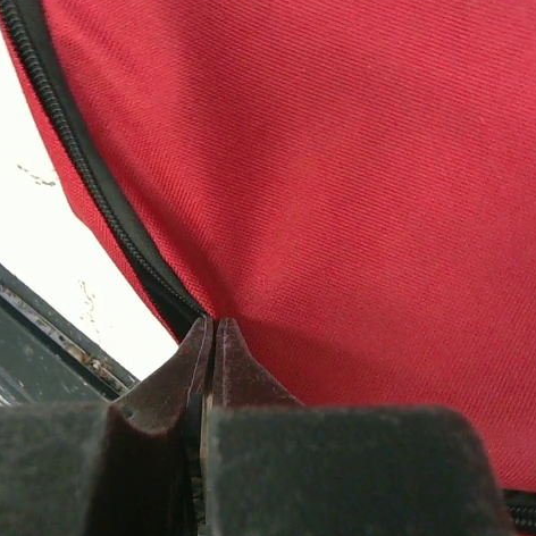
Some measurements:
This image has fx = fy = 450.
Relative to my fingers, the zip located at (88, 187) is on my left.
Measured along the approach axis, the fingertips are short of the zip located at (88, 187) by 4.3 cm.
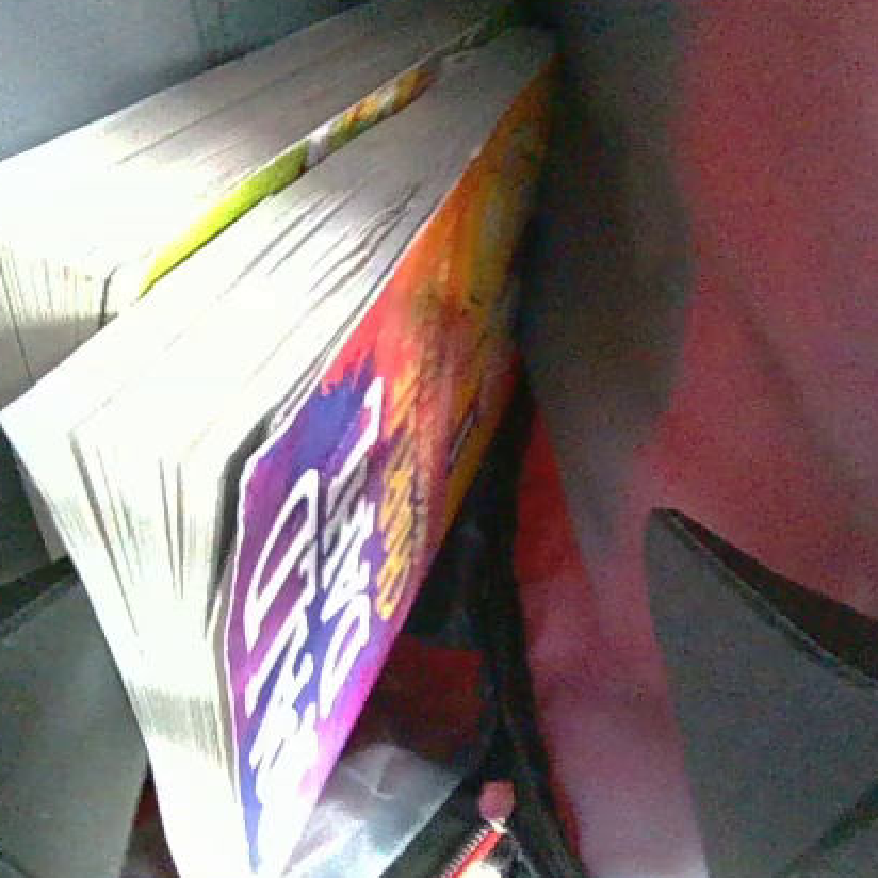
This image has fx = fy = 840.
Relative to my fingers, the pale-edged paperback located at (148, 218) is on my left.
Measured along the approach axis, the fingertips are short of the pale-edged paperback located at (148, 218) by 1.0 cm.
